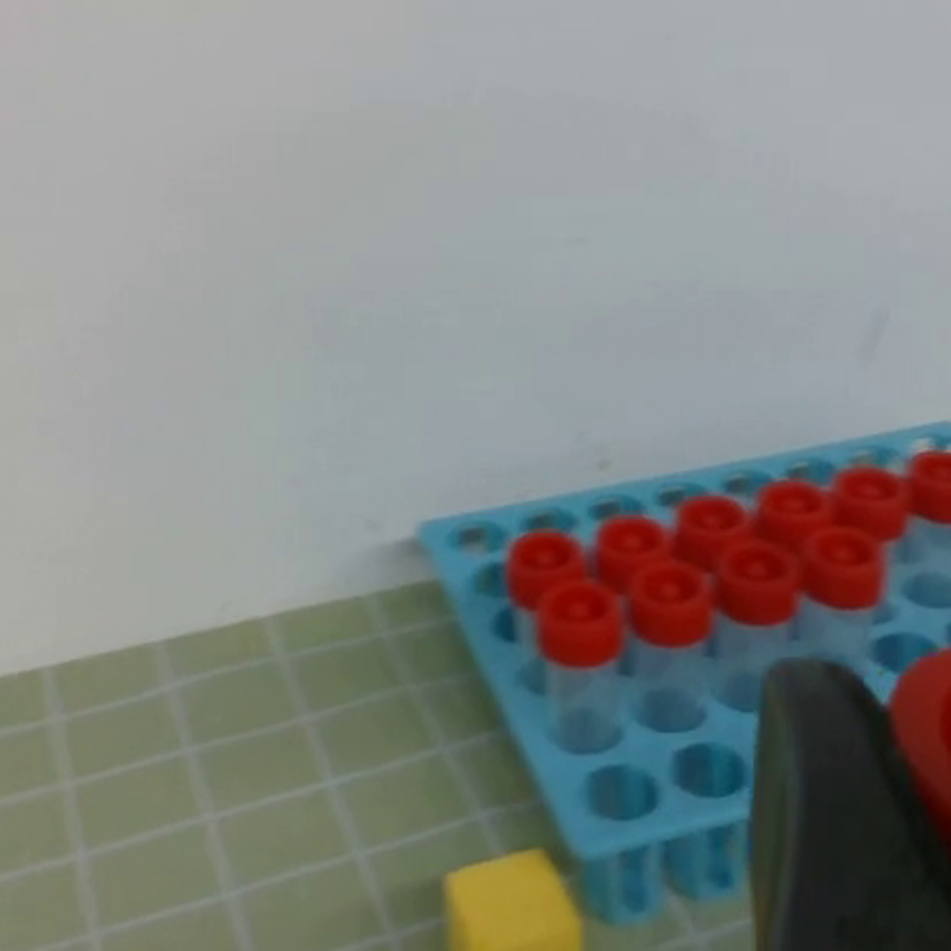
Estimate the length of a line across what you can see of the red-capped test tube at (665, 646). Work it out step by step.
True size ≈ 2.6 cm
Edge pixels: (632, 646), (704, 646)
Size in pixels = 704 - 632 = 72 px
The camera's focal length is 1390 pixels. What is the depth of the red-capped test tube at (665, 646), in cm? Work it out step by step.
Depth = focal length · true size / size in pixels = 1390 · 2.6 / 72 = 50.2 cm
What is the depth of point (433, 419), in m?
0.67
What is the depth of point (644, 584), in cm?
51.6
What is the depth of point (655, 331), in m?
0.69
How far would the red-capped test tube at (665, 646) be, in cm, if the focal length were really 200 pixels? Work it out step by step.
Depth = focal length · true size / size in pixels = 200 · 2.6 / 72 = 7.2 cm
